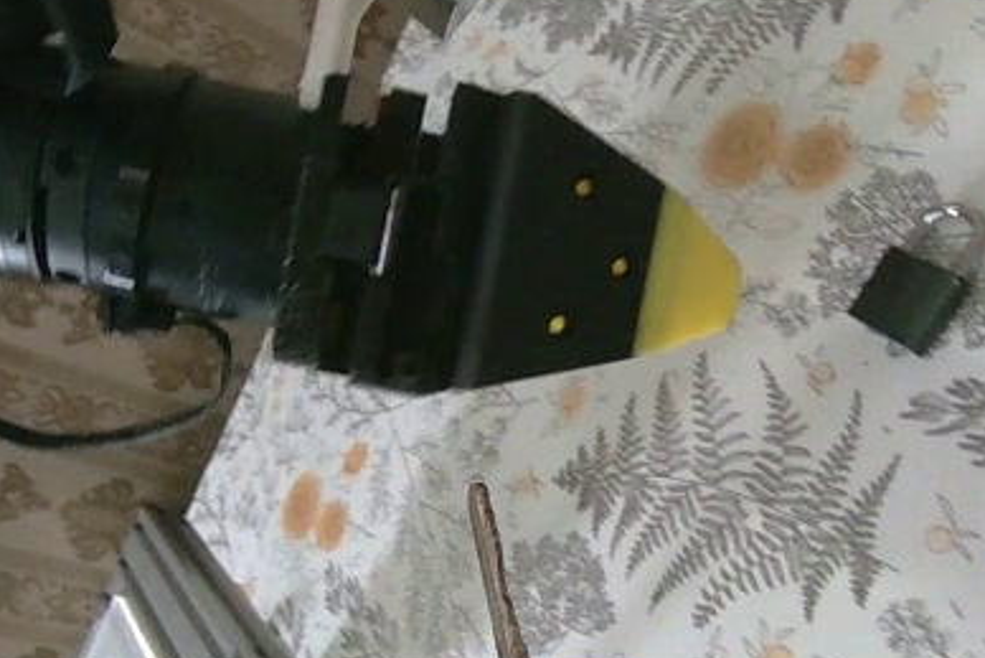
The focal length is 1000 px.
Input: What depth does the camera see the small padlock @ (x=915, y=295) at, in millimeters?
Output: 320mm
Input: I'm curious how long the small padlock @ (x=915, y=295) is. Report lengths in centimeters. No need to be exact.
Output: 5cm
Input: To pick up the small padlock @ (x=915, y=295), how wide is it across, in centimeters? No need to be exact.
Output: 3cm
